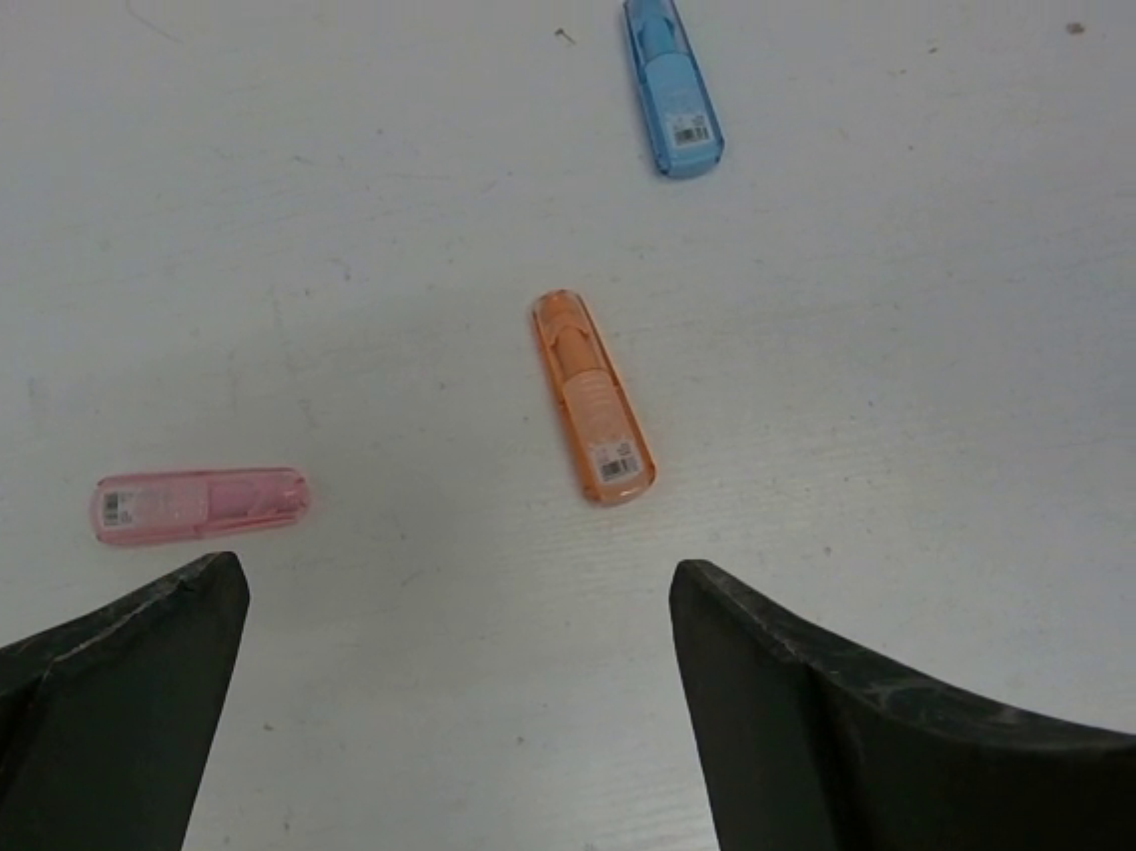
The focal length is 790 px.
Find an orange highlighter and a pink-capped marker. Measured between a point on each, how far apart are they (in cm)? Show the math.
Orange highlighter: at (605, 440), depth: about 28.9 cm
Pink-capped marker: at (144, 508), depth: about 30.1 cm
Offset across the image: about 17.7 cm
Depth offset = 30.1 - 28.9 = 1.2 cm
Straight-line distance = sqrt(offset across the image^2 + depth offset^2) = sqrt(17.7^2 + 1.2^2) = 17.7 cm
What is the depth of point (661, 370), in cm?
30.5
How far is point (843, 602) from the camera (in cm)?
28.3
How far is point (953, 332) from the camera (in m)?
0.297
